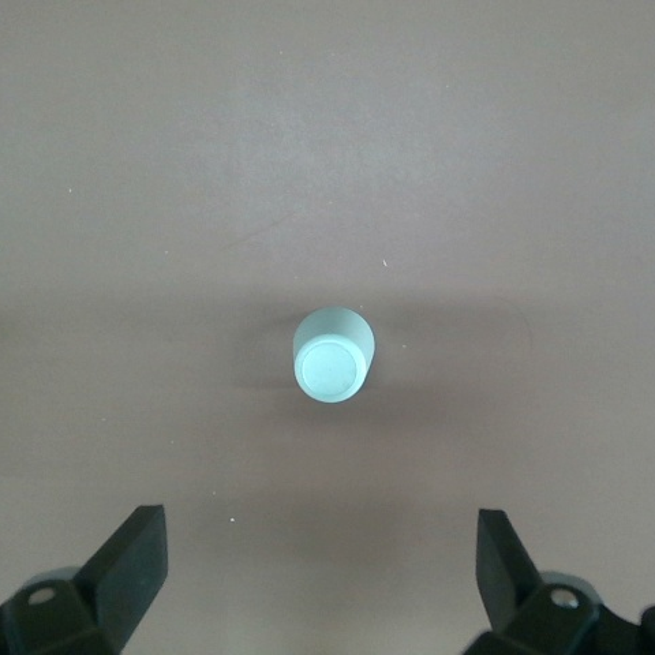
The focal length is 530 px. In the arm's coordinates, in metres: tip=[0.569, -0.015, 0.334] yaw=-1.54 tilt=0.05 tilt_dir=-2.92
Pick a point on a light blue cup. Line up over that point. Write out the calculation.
Light blue cup: pixel (333, 347)
Where the gripper would land: (341, 352)
Offset right in the picture ≈ -0.007 m
Offset up in the picture ≈ 0.005 m
Picture right, in the arm's axes = (cos(yaw), sin(yaw)) = (cos(-1.54), sin(-1.54)) = (0.031, -1.000)
Picture up, in the arm's axes = (-sin(yaw), cos(yaw)) = (1.000, 0.031)
Move = offset right × picture right + offset up × picture up = -0.007 × (0.031, -1.000) + 0.005 × (1.000, 0.031) = (0.005, 0.007) m
New position = tip + move = (0.569, -0.015) + (0.005, 0.007) = (0.574, -0.008) m
Distance to move = √(0.005² + 0.007²) = 0.009 m
Lined up already (within 0.02 m)? 0.009 < 0.02, so yes
